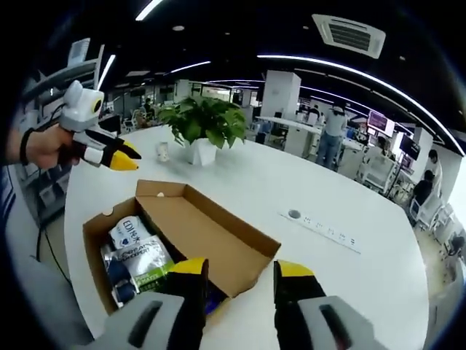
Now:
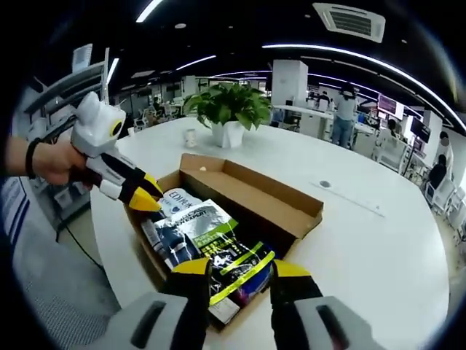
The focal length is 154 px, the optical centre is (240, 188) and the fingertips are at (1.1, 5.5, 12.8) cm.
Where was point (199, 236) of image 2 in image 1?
[139, 275]
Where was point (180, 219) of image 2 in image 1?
[126, 254]
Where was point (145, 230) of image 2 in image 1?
[103, 256]
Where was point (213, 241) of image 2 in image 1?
[151, 282]
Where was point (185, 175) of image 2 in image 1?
[139, 204]
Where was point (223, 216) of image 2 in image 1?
[164, 256]
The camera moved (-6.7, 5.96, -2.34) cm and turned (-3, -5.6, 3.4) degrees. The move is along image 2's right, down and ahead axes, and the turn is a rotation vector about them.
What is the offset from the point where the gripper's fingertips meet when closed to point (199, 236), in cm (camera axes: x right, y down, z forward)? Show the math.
Match in image 1: (139, 275)
Lens distortion: too large to triangulate
Estimated depth ≈ 21.0 cm
Right of the camera ≈ -6.0 cm
Down from the camera ≈ 7.0 cm
From the fingertips = (right, down, depth) - fingertips = (-6.0, 7.0, 21.0) - (1.1, 5.5, 12.8) = (-7.1, 1.5, 8.2) cm
Would the fingertips close on that exact spot? no
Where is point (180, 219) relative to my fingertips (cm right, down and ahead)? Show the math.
Match in image 1: (126, 254)
Lens distortion: too large to triangulate
Estimated depth ≈ 23.3 cm
Right of the camera ≈ -9.7 cm
Down from the camera ≈ 5.1 cm
From the fingertips = (right, down, depth) - fingertips = (-9.7, 5.1, 23.3) - (1.1, 5.5, 12.8) = (-10.8, -0.4, 10.5) cm
Would the fingertips close on that exact spot? no
